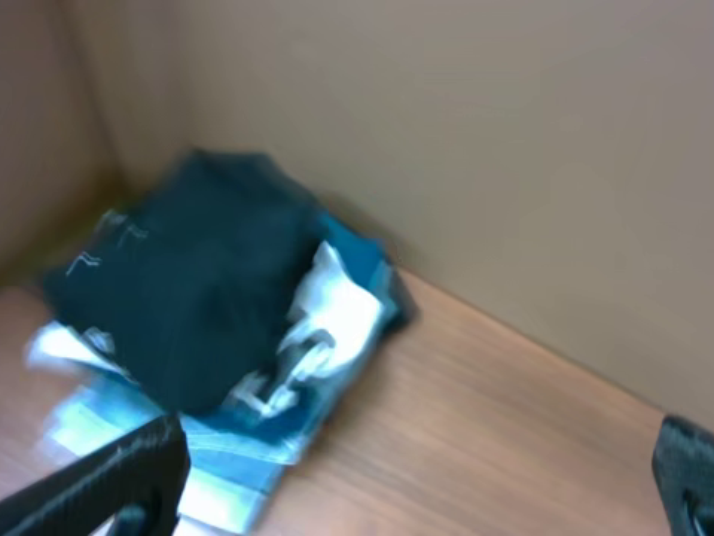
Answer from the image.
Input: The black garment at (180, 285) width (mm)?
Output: 190 millimeters
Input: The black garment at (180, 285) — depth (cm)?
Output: 35.4 centimeters
